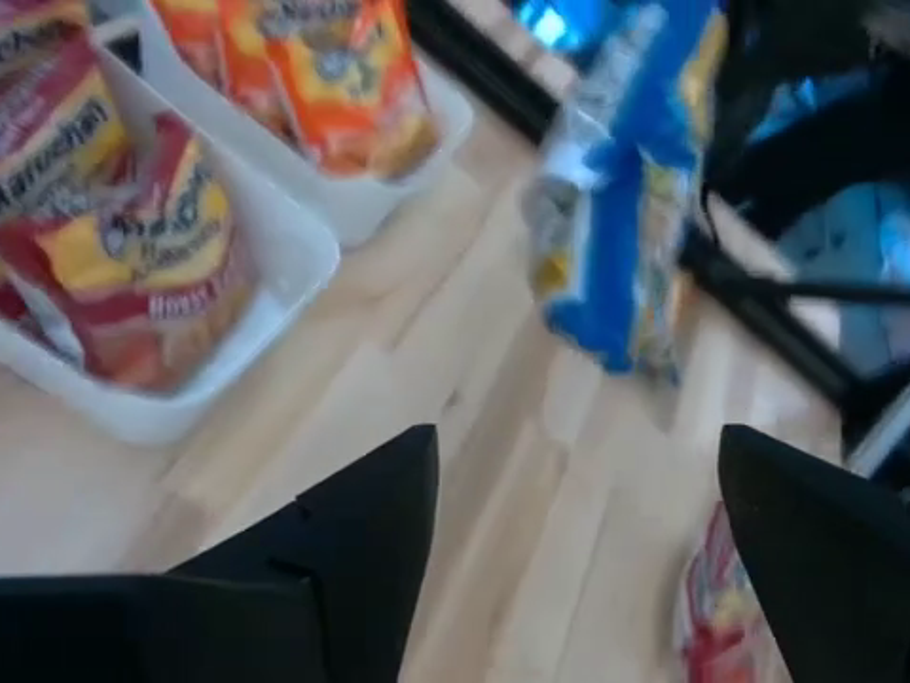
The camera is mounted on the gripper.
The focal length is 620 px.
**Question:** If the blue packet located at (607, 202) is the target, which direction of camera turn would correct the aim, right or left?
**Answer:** right

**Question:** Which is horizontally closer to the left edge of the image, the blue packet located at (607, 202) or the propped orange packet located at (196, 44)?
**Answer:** the propped orange packet

